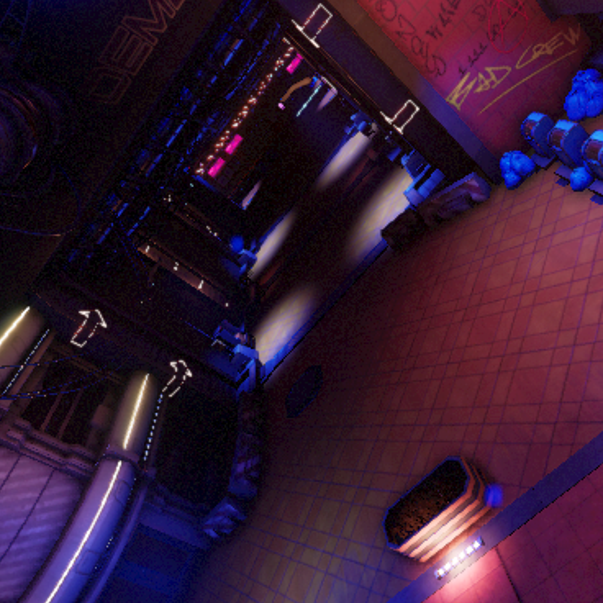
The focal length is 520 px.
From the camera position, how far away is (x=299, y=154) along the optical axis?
153ft

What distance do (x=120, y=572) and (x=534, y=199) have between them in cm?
1679

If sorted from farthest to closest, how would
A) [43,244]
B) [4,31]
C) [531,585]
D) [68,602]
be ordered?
1. [43,244]
2. [4,31]
3. [68,602]
4. [531,585]

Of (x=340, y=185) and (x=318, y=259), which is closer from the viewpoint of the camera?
(x=318, y=259)

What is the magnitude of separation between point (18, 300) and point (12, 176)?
750cm

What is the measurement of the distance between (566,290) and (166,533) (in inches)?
562

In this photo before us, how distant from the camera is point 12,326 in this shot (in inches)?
720

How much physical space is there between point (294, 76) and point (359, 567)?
61426 mm

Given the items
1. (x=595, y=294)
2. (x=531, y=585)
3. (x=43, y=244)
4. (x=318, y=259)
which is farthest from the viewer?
(x=318, y=259)

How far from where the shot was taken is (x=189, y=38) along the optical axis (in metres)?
16.1

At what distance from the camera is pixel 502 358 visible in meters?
11.7

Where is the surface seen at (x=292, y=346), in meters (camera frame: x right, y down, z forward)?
(-0.28, 2.00, 22.20)

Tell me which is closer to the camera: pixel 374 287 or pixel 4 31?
pixel 4 31

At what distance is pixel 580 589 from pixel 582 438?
2589 millimetres

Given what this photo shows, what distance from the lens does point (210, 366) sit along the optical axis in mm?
23875

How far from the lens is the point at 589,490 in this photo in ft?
26.7

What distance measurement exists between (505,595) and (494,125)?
1304 centimetres

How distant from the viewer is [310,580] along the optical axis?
40.9 feet

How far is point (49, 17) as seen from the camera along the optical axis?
52.7 feet

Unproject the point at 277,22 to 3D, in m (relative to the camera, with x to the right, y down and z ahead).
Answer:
(-0.74, -10.20, 20.71)

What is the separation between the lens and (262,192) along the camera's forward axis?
50023 millimetres

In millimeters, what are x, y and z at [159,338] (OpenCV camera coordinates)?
(-5911, 1691, 22911)
